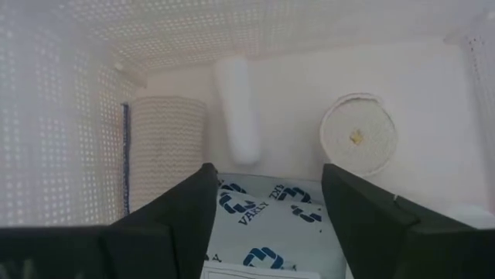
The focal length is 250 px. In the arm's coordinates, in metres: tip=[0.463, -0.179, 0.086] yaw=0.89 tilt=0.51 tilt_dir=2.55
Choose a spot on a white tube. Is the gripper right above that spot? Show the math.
White tube: at (240, 136)
Going straight down, the gripper lands at: (266, 179)
Offset right in the picture ≈ -0.019 m
Offset up in the picture ≈ 0.031 m
Picture right, in the arm's axes = (cos(yaw), sin(yaw)) = (cos(0.89), sin(0.89)) = (0.629, 0.777)
Picture up, in the arm's axes = (-sin(yaw), cos(yaw)) = (-0.777, 0.629)
Move = offset right × picture right + offset up × picture up = -0.019 × (0.629, 0.777) + 0.031 × (-0.777, 0.629) = (-0.036, 0.005) m
New position = tip + move = (0.463, -0.179) + (-0.036, 0.005) = (0.427, -0.174) m
Distance to move = √((-0.036)² + 0.005²) = 0.036 m
Lined up (within 0.02 m)? 0.036 ≥ 0.02, so no
